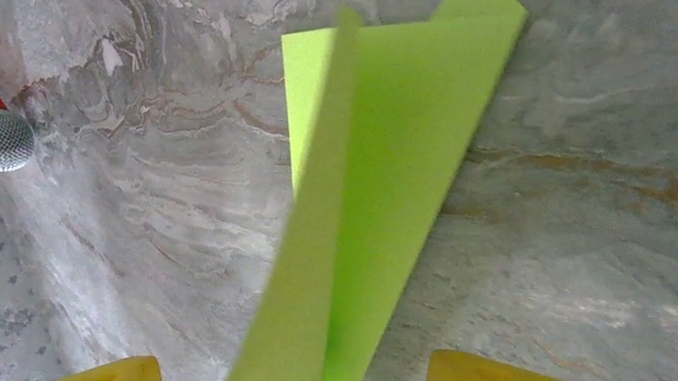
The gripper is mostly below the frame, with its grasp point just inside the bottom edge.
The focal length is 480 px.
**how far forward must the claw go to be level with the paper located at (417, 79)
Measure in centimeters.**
Around 4.7 cm

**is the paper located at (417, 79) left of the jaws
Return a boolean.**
False

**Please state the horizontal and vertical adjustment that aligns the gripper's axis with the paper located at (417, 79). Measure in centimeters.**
Right: 3.0 cm; up: 4.8 cm

